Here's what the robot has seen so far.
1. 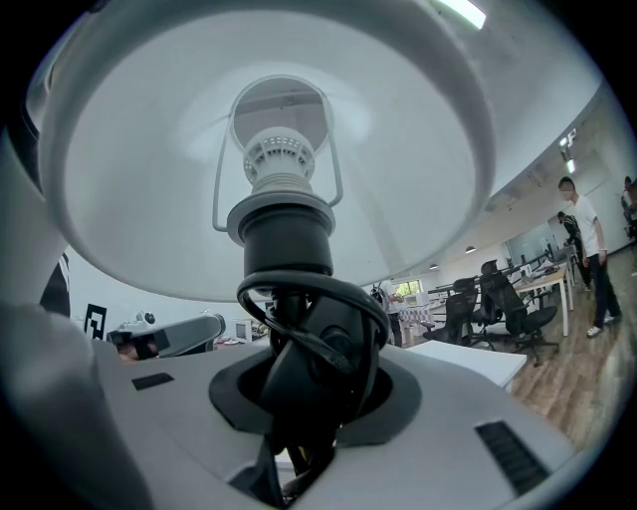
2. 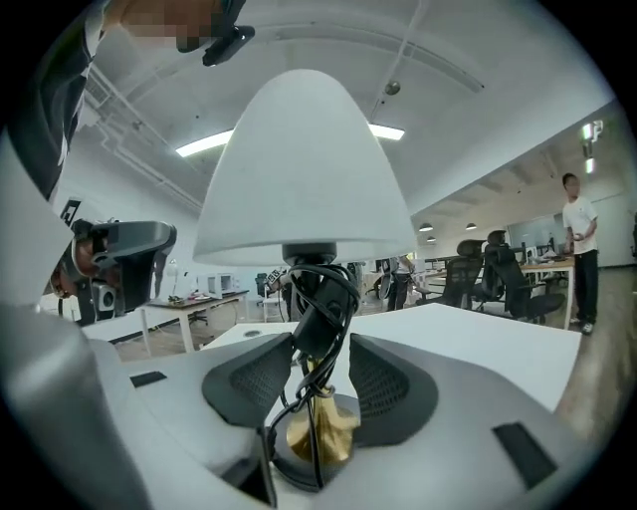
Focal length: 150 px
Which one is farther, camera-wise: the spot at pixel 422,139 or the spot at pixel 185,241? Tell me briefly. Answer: Probably the spot at pixel 185,241.
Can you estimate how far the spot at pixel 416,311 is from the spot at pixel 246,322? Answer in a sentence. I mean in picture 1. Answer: It comes to 262.6 cm.
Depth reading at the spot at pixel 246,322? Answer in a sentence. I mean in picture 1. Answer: It's roughly 132.4 cm from the lens.
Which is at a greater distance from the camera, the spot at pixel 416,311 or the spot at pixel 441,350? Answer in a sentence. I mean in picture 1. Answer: The spot at pixel 416,311 is more distant.
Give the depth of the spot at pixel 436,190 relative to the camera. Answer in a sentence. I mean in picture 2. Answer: It's 245.2 cm away.
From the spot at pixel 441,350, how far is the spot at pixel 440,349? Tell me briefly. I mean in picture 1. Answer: Around 1.9 cm, point to point.
